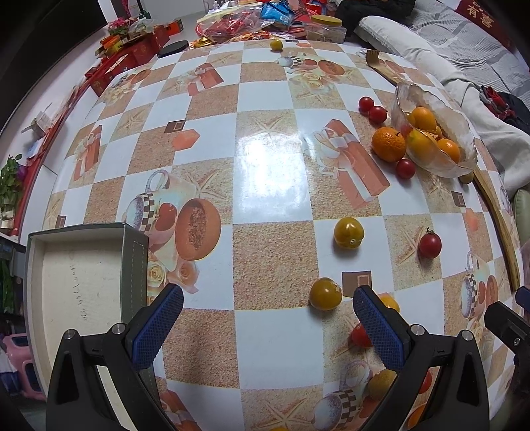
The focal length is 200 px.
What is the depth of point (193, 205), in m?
0.17
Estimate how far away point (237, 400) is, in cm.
11.6
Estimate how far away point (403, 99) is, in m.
0.17
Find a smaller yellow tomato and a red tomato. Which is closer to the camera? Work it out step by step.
Smaller yellow tomato: at (348, 232), depth ≈ 13.6 cm
Red tomato: at (359, 337), depth ≈ 11.6 cm
Compare the depths: 11.6 < 13.6
Closer to the camera: red tomato
